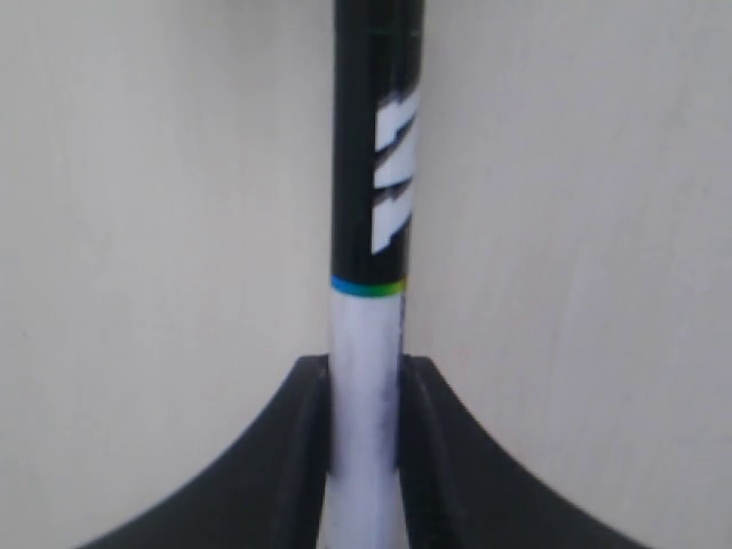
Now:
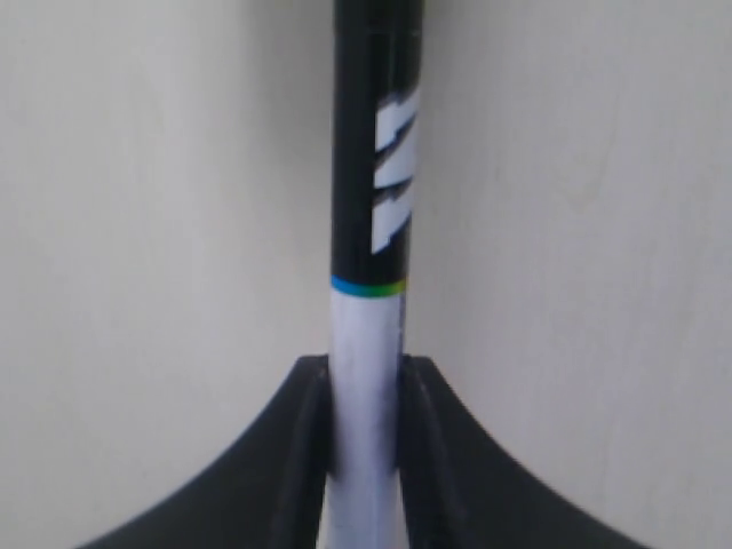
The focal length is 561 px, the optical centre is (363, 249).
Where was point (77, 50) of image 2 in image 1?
out of view
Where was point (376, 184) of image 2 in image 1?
moved
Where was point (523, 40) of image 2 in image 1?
out of view
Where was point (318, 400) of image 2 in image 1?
on the gripper
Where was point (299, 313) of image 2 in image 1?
[238, 125]
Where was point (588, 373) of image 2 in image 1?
[567, 191]
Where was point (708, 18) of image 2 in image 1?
out of view
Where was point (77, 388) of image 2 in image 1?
out of view
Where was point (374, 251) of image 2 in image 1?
moved
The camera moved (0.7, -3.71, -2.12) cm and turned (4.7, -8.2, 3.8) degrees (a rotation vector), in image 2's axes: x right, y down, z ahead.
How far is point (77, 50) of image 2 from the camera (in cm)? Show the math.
In image 1: out of view, so can't triangulate
Estimated depth ~ 17.2 cm
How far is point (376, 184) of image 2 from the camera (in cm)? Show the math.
In image 1: it moved, so can't triangulate
Estimated depth ~ 8.8 cm
